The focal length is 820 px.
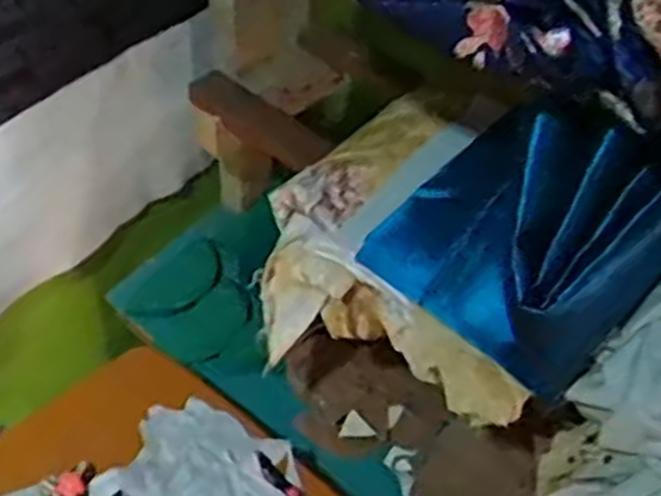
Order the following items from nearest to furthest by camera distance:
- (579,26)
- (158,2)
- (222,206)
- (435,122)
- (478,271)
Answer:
(579,26), (478,271), (435,122), (158,2), (222,206)

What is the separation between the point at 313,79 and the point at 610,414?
51.6 cm

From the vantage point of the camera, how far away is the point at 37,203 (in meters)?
0.863

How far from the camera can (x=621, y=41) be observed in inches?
17.01

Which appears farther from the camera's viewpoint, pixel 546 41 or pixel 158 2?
pixel 158 2

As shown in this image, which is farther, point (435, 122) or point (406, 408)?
point (406, 408)

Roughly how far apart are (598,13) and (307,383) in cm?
51.1

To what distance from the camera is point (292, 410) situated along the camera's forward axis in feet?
2.786

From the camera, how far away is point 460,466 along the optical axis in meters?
0.799

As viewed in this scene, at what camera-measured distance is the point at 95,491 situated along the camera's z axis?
0.662 metres

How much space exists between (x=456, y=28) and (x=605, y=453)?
0.309 meters

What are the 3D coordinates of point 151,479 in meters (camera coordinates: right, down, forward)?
(-0.148, 0.192, 0.676)

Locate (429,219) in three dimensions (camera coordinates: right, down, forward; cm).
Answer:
(7.4, -2.1, 61.9)

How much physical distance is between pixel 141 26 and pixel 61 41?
0.278 ft

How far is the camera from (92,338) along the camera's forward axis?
1.064m

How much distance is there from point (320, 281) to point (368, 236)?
64 millimetres

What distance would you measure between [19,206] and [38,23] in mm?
222

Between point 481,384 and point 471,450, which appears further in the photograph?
point 471,450

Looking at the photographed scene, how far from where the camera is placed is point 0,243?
0.846 metres

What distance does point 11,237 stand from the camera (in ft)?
2.792

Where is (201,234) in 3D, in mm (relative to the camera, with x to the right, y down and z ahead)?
(-157, -17, 997)

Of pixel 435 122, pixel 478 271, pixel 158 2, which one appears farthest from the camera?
pixel 158 2

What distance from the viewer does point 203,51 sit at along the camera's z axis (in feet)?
2.905
